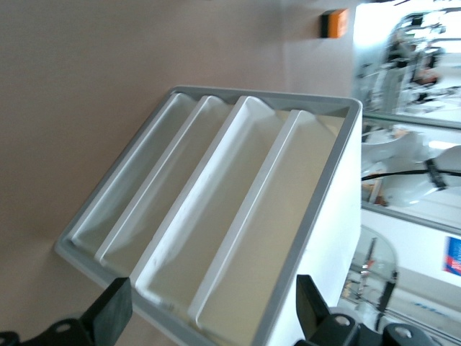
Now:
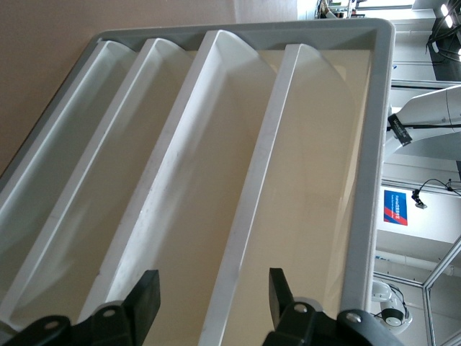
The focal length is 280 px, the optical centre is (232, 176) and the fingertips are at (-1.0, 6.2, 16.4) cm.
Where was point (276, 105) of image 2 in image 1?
[274, 152]
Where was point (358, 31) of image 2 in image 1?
[338, 106]
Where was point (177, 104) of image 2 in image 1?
[212, 144]
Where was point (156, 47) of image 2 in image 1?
[208, 102]
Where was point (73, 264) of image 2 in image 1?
[135, 239]
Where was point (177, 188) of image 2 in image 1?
[206, 197]
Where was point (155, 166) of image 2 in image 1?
[193, 182]
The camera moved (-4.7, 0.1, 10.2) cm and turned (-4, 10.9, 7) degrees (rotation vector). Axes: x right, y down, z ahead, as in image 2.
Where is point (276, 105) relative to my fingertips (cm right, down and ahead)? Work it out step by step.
In image 1: (274, 152)
Lens distortion: small
With the camera's turn undone = (274, 152) rotated by (4, -10.9, -7) degrees = (216, 131)
Shift in x = 216 - 276 = -60 px
Pixels from centre = 216 - 232 = -16 px
Depth = (focal length · move right - pixels from centre · move ahead) / shift = (280 · (-4.7) - (-16) · 10.2) / (-60) = (-1316 - (-163.2)) / (-60) = -1152.8 / (-60) = 19.2 cm
Right of the camera = (x - centre x) · depth / focal length = (276 - 232) · 19.2 / 280 = 3.0 cm
Down from the camera = (y - centre y) · depth / focal length = (105 - 176) · 19.2 / 280 = -4.9 cm
Offset = (right, down, depth) - fingertips = (3.0, -4.9, 19.2) - (-1.0, 6.2, 16.4) = (4.0, -11.1, 2.8) cm
Would the fingertips close on that exact spot? no
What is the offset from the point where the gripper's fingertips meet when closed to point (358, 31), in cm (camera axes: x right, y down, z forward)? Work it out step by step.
In image 1: (338, 106)
Lens distortion: small
With the camera's turn undone = (338, 106) rotated by (4, -10.9, -7) degrees = (272, 80)
Shift in x = 272 - 358 = -86 px
Pixels from centre = 272 - 232 = 40 px
Depth = (focal length · move right - pixels from centre · move ahead) / shift = (280 · (-4.7) - 40 · 10.2) / (-86) = (-1316 - 408) / (-86) = -1724 / (-86) = 20.0 cm
Right of the camera = (x - centre x) · depth / focal length = (358 - 232) · 20.0 / 280 = 9.0 cm
Down from the camera = (y - centre y) · depth / focal length = (31 - 176) · 20.0 / 280 = -10.4 cm
Offset = (right, down, depth) - fingertips = (9.0, -10.4, 20.0) - (-1.0, 6.2, 16.4) = (10.0, -16.6, 3.6) cm
Would the fingertips close on that exact spot? no
